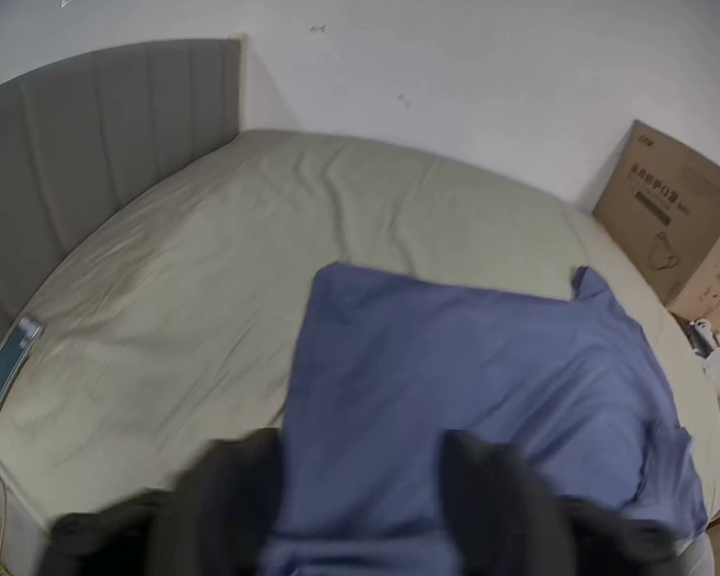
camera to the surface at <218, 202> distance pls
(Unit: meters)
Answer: 0.483 meters
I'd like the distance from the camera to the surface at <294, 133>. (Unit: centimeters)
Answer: 91.6 centimeters
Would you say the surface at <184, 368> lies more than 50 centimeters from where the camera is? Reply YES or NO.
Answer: NO
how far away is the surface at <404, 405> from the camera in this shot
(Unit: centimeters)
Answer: 24.6 centimeters
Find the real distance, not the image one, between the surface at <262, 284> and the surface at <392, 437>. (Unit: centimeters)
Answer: 23.4 centimeters
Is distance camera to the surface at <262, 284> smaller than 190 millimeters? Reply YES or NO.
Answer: NO
